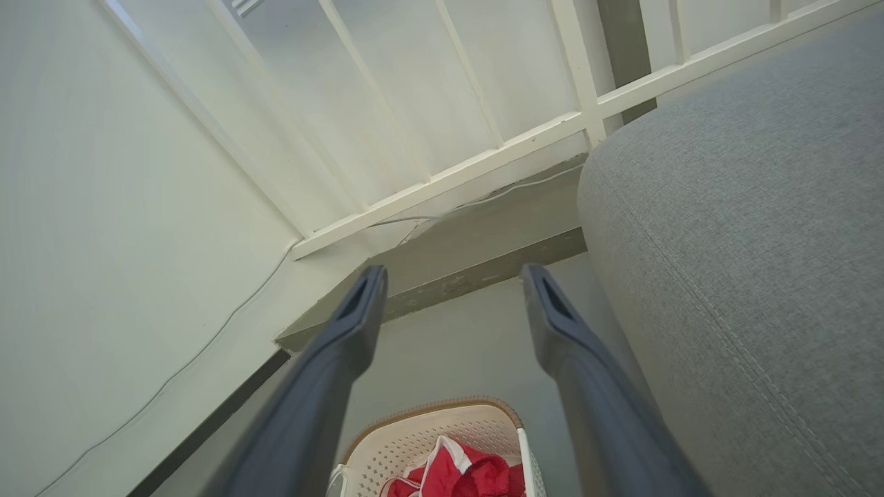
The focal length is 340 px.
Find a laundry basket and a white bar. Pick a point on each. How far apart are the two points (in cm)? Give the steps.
Laundry basket: pixel (477, 420), depth ≈ 48.6 cm
White bar: pixel (566, 125), depth ≈ 75.1 cm
Gap across the image ≈ 56.8 cm
Depth gap = 75.1 − 48.6 = 26.5 cm
Distance = √(gap across the image² + depth gap²) = √(56.8² + 26.5²) = 62.7 cm
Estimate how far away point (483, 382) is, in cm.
64.0
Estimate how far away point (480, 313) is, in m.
0.780
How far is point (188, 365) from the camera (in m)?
0.873
